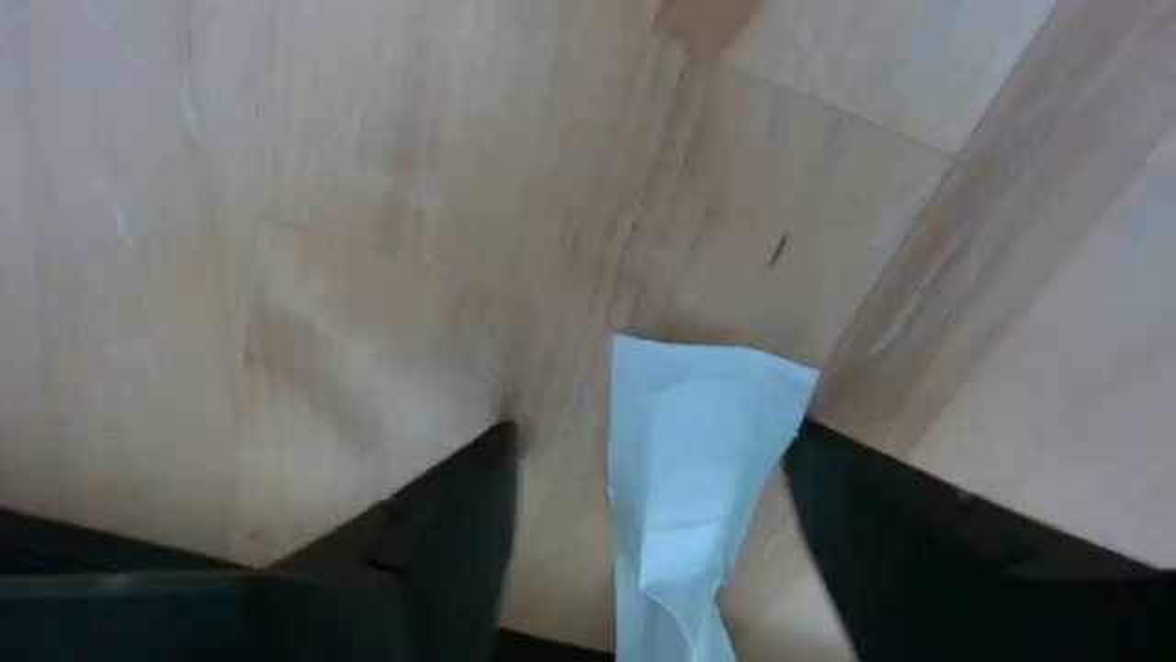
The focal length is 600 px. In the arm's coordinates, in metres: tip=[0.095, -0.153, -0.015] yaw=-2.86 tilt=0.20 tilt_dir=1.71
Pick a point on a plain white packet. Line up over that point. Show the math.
Plain white packet: pixel (708, 401)
Where the gripper would land: (648, 441)
Gap right in the picture ≈ 0.008 m
Gap up in the picture ≈ 0.016 m
Picture right, in the arm's axes = (cos(yaw), sin(yaw)) = (cos(-2.86), sin(-2.86)) = (-0.961, -0.278)
Picture up, in the arm's axes = (-sin(yaw), cos(yaw)) = (0.278, -0.961)
Move = gap right × picture right + gap up × picture up = 0.008 × (-0.961, -0.278) + 0.016 × (0.278, -0.961) = (-0.003, -0.018) m
Goal = tip + move = (0.095, -0.153) + (-0.003, -0.018) = (0.092, -0.171) m
Distance to move = √((-0.003)² + (-0.018)²) = 0.018 m
Already lined up (within 0.02 m)? 0.018 < 0.02, so yes
